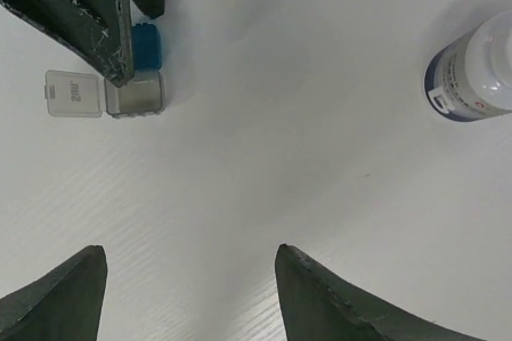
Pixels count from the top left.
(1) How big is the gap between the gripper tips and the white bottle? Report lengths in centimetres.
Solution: About 17.7 cm
